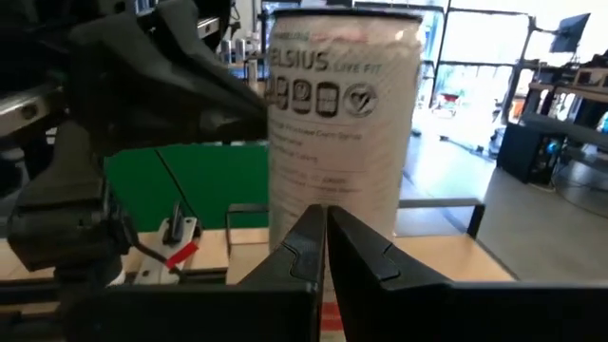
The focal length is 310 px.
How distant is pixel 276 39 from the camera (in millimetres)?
99

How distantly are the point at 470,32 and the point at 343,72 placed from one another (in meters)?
4.380

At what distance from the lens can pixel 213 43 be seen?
0.221 meters

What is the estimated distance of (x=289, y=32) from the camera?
0.312ft

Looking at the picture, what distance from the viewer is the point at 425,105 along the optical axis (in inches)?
163.37

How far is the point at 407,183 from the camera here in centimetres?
276.6

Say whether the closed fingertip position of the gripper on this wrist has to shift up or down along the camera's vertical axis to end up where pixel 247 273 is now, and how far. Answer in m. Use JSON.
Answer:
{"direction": "down", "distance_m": 0.051}

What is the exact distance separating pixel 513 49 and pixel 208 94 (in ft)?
14.575

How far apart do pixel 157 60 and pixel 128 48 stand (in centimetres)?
1.1

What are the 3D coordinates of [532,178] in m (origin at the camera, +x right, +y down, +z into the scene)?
(2.066, 0.088, 2.754)

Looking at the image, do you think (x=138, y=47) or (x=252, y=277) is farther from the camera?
(x=138, y=47)

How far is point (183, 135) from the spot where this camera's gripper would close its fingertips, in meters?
0.081

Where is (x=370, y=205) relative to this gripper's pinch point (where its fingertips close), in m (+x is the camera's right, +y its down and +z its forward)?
(0.014, -0.005, 0.001)

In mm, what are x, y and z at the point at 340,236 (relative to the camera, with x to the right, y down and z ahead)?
(10, 18, 84)

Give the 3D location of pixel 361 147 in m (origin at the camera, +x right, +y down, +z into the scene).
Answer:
(0.019, -0.007, 0.102)

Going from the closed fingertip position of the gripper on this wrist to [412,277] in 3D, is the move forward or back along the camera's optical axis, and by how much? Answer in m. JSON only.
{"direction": "back", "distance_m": 0.049}

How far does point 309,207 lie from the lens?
0.103 meters

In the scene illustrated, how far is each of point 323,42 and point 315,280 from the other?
0.218 ft

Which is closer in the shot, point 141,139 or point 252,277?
point 252,277

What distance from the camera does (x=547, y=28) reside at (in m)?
3.148

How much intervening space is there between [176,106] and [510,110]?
422.6cm

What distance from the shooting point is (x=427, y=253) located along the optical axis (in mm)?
230

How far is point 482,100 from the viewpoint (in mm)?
3875

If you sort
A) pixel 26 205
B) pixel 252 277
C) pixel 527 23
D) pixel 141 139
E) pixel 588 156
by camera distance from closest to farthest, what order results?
1. pixel 252 277
2. pixel 141 139
3. pixel 26 205
4. pixel 588 156
5. pixel 527 23

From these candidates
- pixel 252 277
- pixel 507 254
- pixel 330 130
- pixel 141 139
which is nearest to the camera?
pixel 252 277

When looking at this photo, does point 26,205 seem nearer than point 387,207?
No

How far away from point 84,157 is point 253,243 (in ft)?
0.657
